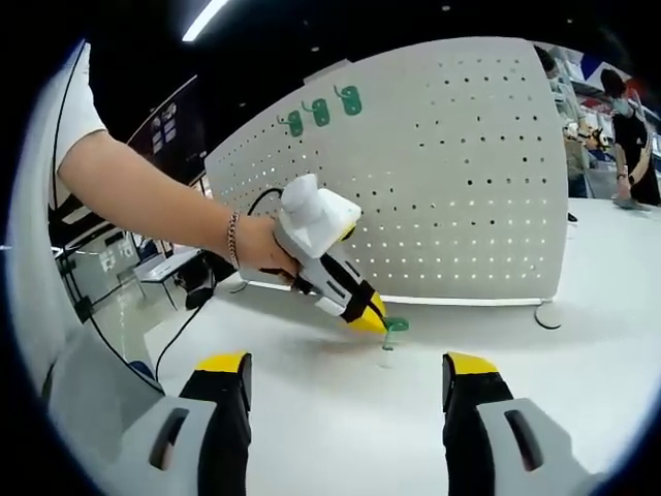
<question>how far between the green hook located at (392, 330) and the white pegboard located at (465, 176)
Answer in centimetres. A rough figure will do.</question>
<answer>Approximately 21 cm.</answer>
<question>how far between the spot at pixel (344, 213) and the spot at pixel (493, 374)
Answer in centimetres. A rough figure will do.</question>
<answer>Approximately 18 cm.</answer>
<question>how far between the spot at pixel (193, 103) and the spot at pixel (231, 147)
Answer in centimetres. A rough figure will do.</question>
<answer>Approximately 43 cm.</answer>
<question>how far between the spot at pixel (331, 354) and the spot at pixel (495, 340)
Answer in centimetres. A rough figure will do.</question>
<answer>Approximately 22 cm.</answer>
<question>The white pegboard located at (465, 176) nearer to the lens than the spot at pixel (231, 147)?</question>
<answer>yes</answer>
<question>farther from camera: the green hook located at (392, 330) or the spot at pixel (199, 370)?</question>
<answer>My answer is the green hook located at (392, 330).</answer>
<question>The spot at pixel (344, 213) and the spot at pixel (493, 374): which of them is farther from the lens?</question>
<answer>Probably the spot at pixel (344, 213).</answer>
